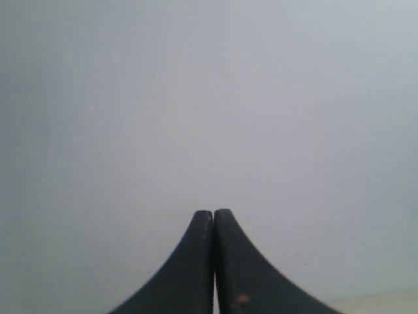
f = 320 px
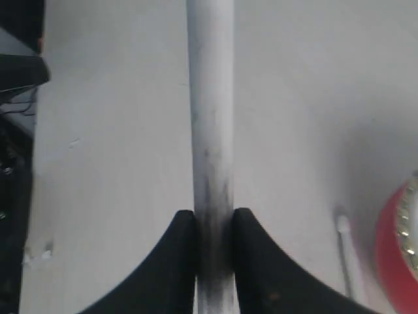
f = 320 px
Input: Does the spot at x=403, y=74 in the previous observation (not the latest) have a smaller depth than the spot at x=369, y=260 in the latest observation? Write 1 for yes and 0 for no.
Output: 0
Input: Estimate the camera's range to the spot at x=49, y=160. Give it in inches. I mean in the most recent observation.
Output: 19.9 inches.
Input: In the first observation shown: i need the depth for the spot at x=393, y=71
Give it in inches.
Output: 25.1 inches.
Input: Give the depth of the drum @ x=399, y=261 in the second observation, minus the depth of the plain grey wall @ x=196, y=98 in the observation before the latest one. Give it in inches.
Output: -17.8 inches.
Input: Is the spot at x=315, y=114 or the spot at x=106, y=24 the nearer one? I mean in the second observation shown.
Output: The spot at x=315, y=114.
